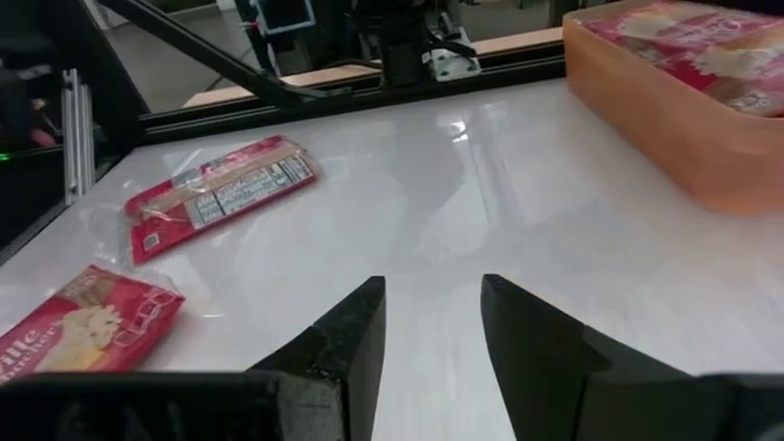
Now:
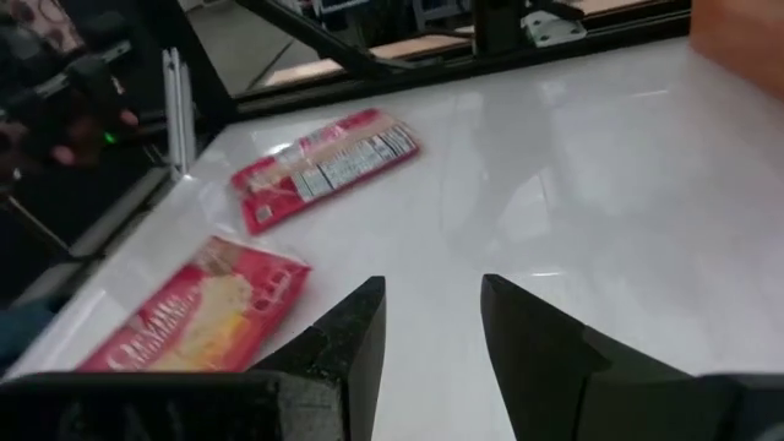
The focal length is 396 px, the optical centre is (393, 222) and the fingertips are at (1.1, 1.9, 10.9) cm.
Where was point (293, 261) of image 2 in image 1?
[168, 291]
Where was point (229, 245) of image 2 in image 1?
[106, 275]
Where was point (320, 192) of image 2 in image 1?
[212, 220]
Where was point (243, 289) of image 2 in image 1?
[109, 322]
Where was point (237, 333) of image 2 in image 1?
[93, 368]
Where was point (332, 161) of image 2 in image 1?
[228, 188]
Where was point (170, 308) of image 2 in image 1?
[26, 344]
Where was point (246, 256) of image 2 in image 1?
[121, 286]
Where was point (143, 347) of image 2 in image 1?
out of view
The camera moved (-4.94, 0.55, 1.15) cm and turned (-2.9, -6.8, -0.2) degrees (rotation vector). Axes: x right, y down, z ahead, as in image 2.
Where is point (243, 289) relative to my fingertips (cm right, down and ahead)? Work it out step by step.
Same point in image 1: (109, 322)
Lens distortion: small
Without the rotation = (109, 322) rotated by (2.9, 6.8, 0.2) degrees = (177, 294)
Shift in x = 177 - 243 = -66 px
Pixels from centre = 177 - 393 = -216 px
Depth = (focal length * move right - pixels from centre * move ahead) / shift = (396 * (-4.94) - (-216) * 1.15) / (-66) = (-1956.24 - (-248.4)) / (-66) = -1707.84 / (-66) = 25.9 cm
Right of the camera = (x - centre x) * depth / focal length = (243 - 393) * 25.9 / 396 = -9.8 cm
Down from the camera = (y - centre y) * depth / focal length = (289 - 222) * 25.9 / 396 = 4.4 cm
Offset = (right, down, depth) - fingertips = (-9.8, 4.4, 25.9) - (1.1, 1.9, 10.9) = (-10.9, 2.5, 15.0) cm
Would the fingertips close on that exact spot? no
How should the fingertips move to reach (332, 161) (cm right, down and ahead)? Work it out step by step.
Same point in image 1: (228, 188)
Lens distortion: small
Without the rotation = (228, 188) rotated by (2.9, 6.8, 0.2) degrees = (280, 169)
Shift in x = 280 - 332 = -52 px
Pixels from centre = 280 - 393 = -113 px
Depth = (focal length * move right - pixels from centre * move ahead) / shift = (396 * (-4.94) - (-113) * 1.15) / (-52) = (-1956.24 - (-129.95)) / (-52) = -1826.29 / (-52) = 35.1 cm
Right of the camera = (x - centre x) * depth / focal length = (332 - 393) * 35.1 / 396 = -5.4 cm
Down from the camera = (y - centre y) * depth / focal length = (161 - 222) * 35.1 / 396 = -5.4 cm
Offset = (right, down, depth) - fingertips = (-5.4, -5.4, 35.1) - (1.1, 1.9, 10.9) = (-6.5, -7.3, 24.2) cm
Would the fingertips close on that exact spot? no
